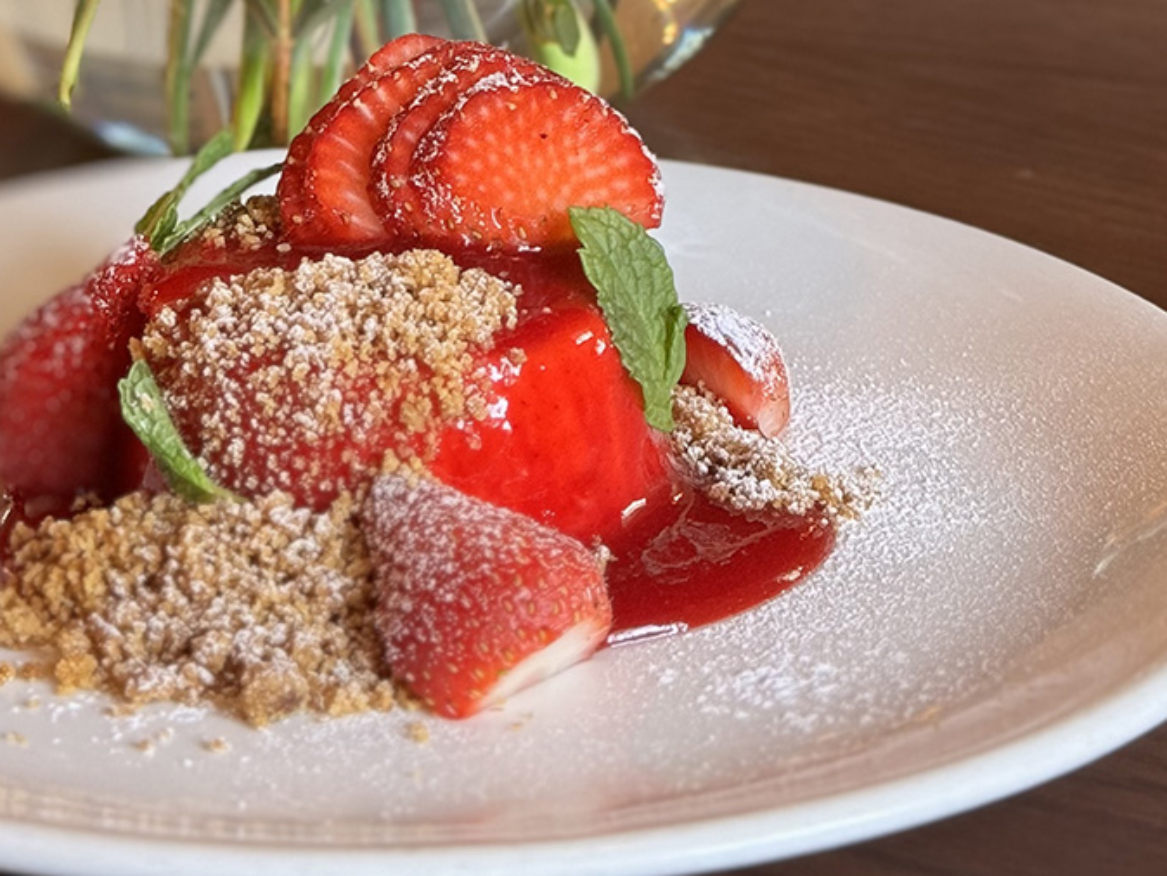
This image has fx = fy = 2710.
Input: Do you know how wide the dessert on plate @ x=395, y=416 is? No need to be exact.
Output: Around 4 inches across.
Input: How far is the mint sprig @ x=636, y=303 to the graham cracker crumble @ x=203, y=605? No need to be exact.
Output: Around 3 inches.
